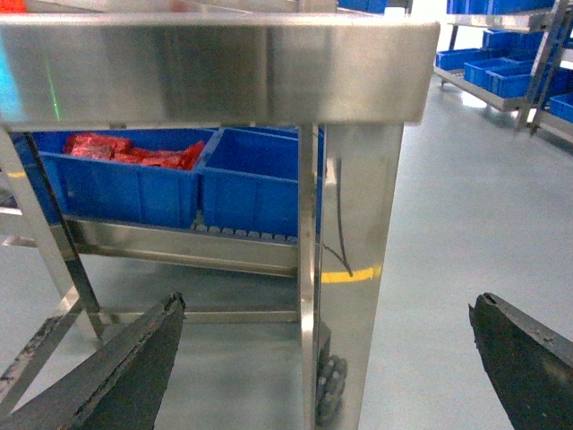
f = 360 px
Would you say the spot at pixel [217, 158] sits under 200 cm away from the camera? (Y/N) Y
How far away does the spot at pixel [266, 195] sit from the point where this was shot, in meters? 0.916 m
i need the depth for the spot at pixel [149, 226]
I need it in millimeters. 907 mm
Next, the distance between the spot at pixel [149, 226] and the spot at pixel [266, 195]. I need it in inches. 12.1 in
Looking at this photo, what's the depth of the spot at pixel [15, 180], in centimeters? 69.5 cm
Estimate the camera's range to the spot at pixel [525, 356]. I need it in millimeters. 78 mm
